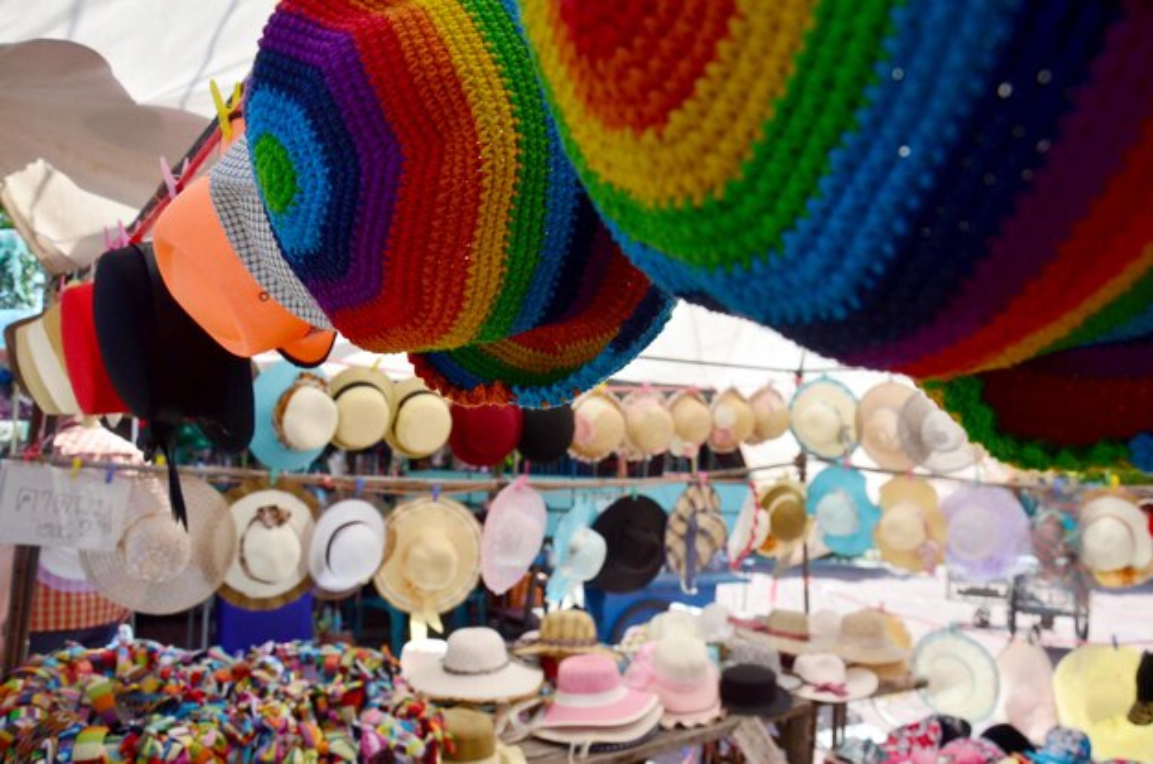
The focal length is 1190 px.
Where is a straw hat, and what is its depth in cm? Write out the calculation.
Pixel: (164, 549)
Edges: (104, 595), (225, 501)
Apparent size = √((225 − 104)² + (595 − 501)²) = 153 px
Real size ≈ 42.6 cm
Depth = focal length × real size ÷ apparent size = 1190 × 42.6 ÷ 153 = 331.3 cm
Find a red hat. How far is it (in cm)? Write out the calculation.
Pixel: (85, 354)
Edges: (69, 288), (102, 413)
Apparent size = √((102 − 69)² + (413 − 288)²) = 129 px
Real size ≈ 28.0 cm
Depth = focal length × real size ÷ apparent size = 1190 × 28.0 ÷ 129 = 258.3 cm
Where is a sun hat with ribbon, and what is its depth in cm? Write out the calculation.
Pixel: (225, 275)
Edges: (179, 194), (310, 365)
Apparent size = √((310 − 179)² + (365 − 194)²) = 215 px
Real size ≈ 30.3 cm
Depth = focal length × real size ÷ apparent size = 1190 × 30.3 ÷ 215 = 167.7 cm
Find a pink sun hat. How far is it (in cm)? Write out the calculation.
Pixel: (595, 694)
Edges: (557, 691), (656, 702)
Apparent size = √((656 − 557)² + (702 − 691)²) = 100 px
Real size ≈ 28.5 cm
Depth = focal length × real size ÷ apparent size = 1190 × 28.5 ÷ 100 = 339.1 cm
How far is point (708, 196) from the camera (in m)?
1.092
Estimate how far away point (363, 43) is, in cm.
128.1
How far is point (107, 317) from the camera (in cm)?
208.2
